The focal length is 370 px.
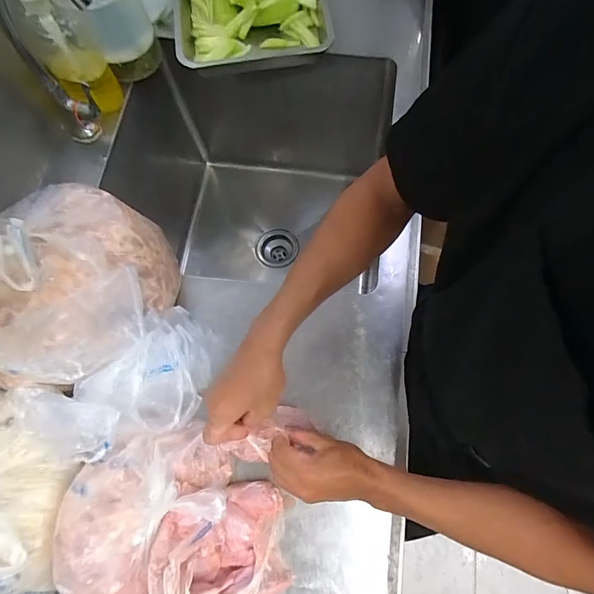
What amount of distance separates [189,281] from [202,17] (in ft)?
1.820

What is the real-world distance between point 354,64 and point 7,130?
64.0 cm

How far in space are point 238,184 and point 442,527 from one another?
1002mm

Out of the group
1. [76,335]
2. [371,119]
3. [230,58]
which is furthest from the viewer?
[371,119]

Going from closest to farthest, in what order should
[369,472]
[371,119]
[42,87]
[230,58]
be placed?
[369,472] < [42,87] < [230,58] < [371,119]

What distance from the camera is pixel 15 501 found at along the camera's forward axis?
0.446 metres

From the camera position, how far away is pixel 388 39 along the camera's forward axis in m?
0.947

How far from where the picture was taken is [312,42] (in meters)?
0.814

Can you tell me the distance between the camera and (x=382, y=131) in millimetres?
923

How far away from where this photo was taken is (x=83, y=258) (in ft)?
1.723

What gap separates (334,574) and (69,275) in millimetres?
527

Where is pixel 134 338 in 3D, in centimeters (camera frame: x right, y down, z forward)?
(-20.0, 5.6, 48.6)

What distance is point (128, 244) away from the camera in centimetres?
56.1

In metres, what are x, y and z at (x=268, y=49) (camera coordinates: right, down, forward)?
(-0.048, -0.470, 0.785)

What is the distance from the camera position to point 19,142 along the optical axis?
0.755 metres

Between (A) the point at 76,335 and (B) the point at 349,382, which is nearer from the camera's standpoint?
(A) the point at 76,335

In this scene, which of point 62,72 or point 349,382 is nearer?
point 349,382

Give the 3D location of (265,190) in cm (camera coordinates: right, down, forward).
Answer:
(-8.3, -30.0, 113.6)

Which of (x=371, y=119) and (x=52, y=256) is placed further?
(x=371, y=119)

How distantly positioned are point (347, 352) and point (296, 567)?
1.001 ft

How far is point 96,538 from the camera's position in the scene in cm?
42.5

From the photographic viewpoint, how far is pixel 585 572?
277mm

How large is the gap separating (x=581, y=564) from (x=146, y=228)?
0.670 meters
